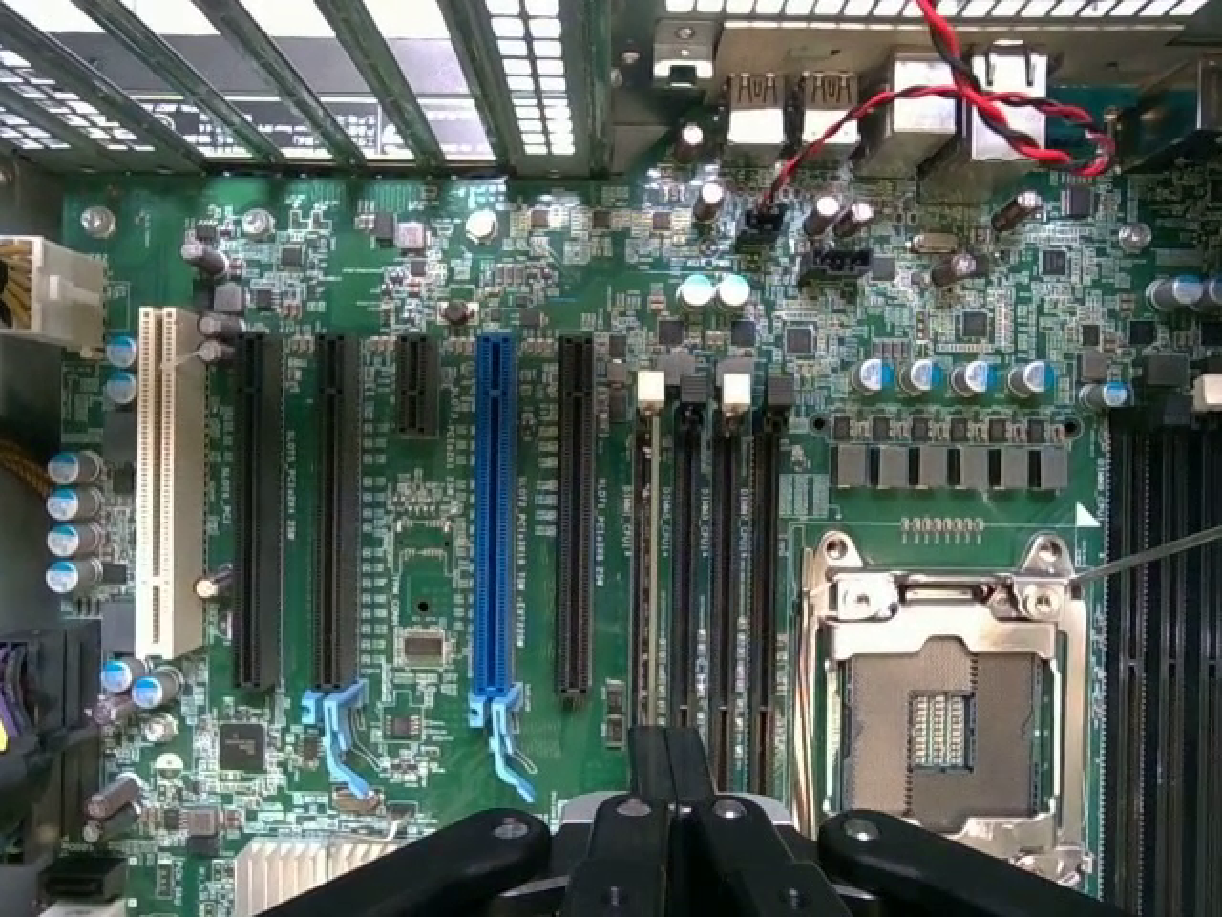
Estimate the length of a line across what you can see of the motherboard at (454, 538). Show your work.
Actual span ~ 26.5 cm
Opposite edges: (97, 548), (1109, 521)
Span in the image = sqrt((1109 - 97)**2 + (548 - 521)**2) = 1012 px
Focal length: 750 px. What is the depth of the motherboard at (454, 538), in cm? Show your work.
Distance = focal length * actual span / span in the image = 750 * 26.5 / 1012 = 19.6 cm
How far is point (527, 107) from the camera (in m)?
0.158
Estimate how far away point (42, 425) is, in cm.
19.3
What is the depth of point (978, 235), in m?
0.196
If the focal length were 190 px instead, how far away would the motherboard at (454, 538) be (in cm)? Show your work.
Distance = focal length * actual span / span in the image = 190 * 26.5 / 1012 = 5.0 cm
